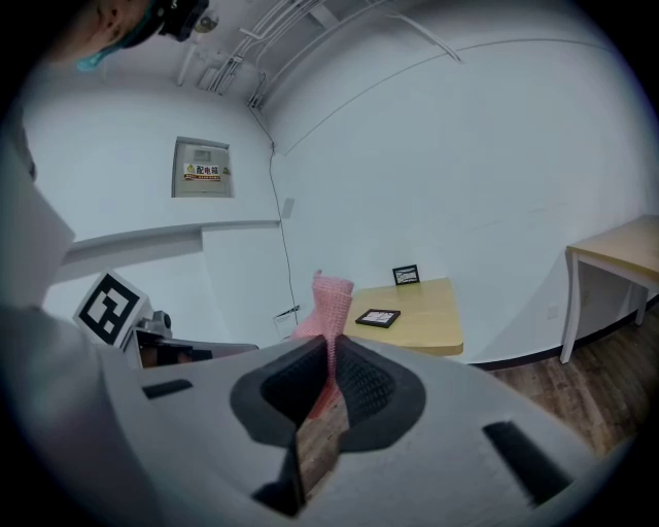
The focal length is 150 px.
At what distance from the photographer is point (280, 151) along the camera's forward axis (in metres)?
1.37

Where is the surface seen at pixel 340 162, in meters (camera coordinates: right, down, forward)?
(0.071, -0.712, 1.017)

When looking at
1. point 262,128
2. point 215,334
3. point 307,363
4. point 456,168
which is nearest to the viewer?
point 307,363

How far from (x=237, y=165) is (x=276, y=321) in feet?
4.51

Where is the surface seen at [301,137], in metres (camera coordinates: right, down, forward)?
(-0.268, -1.122, 1.190)

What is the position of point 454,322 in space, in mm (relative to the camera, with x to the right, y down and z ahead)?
(377, 191, 379)

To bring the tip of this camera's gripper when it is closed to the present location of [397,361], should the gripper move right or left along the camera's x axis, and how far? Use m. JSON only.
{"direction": "right", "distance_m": 0.041}

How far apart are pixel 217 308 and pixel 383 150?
1495mm

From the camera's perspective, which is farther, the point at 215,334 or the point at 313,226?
the point at 313,226

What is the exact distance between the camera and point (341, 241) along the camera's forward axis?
1.13 m

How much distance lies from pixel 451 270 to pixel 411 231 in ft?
1.04

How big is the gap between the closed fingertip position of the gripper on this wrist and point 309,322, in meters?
0.01

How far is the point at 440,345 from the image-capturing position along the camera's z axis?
319mm

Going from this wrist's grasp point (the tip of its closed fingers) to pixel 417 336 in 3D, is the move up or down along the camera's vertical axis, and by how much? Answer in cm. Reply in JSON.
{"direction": "down", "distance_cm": 17.2}

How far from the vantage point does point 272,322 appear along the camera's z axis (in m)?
1.15

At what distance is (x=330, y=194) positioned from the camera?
111.8 centimetres

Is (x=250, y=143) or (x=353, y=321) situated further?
(x=250, y=143)

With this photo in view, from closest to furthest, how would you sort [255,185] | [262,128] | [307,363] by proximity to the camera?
[307,363]
[255,185]
[262,128]

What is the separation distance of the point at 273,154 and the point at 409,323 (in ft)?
6.02

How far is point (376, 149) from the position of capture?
0.85m

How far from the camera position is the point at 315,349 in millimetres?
87

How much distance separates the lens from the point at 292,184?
52.59 inches

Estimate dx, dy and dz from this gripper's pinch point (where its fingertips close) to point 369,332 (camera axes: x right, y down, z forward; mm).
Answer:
(143, 204, 402)

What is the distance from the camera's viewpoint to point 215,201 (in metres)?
0.95

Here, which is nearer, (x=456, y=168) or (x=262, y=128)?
(x=456, y=168)

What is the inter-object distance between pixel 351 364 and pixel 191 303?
3.848ft

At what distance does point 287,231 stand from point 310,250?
0.30m
